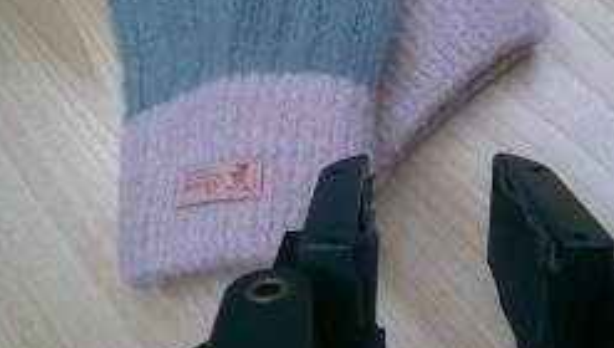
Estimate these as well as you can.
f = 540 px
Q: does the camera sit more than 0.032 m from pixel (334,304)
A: Yes.
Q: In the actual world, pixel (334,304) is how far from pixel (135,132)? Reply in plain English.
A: ~0.121 m
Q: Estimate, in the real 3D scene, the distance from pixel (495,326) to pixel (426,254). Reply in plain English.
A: ~0.028 m
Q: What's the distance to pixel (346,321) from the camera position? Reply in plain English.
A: Depth: 0.072 m.
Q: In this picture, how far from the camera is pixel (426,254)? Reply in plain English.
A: Its depth is about 0.155 m.
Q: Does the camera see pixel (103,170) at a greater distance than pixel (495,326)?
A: Yes.
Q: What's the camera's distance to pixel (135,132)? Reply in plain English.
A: Depth: 0.175 m.
